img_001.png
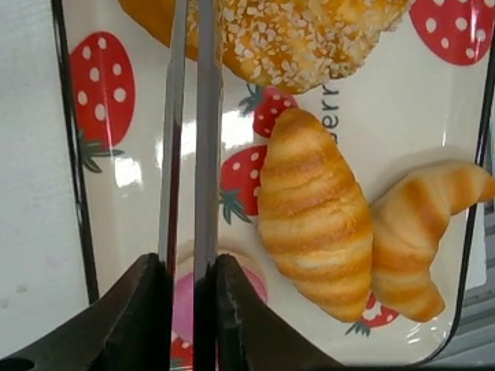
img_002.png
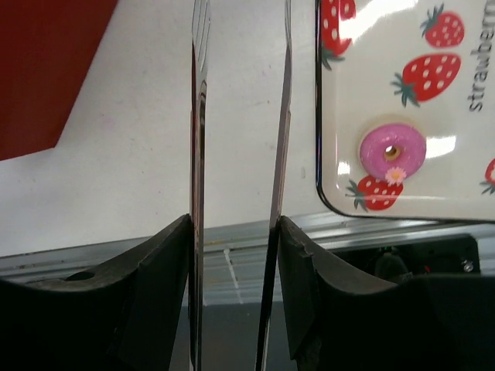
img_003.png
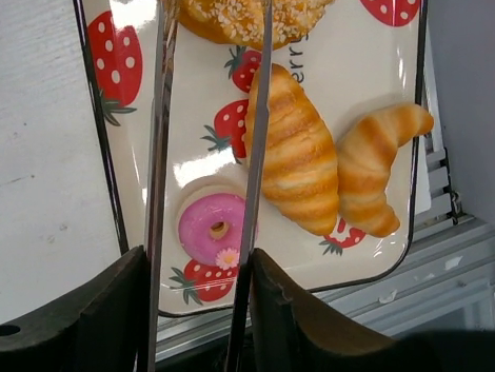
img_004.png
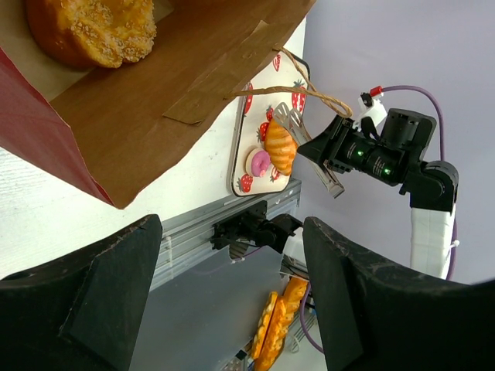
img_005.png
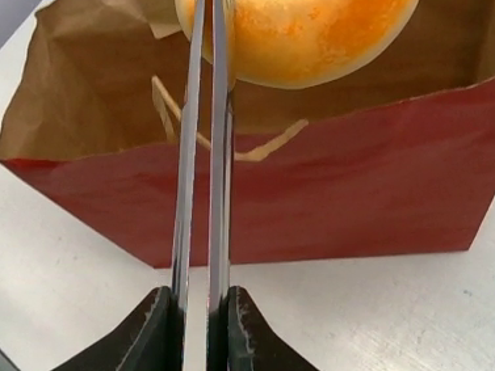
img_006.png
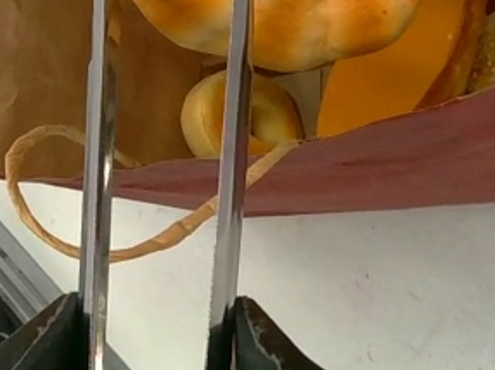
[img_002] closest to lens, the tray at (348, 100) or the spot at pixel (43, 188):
The tray at (348, 100).
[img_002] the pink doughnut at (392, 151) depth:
32 centimetres.
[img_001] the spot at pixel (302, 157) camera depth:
31 centimetres.
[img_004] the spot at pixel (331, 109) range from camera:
84 centimetres.
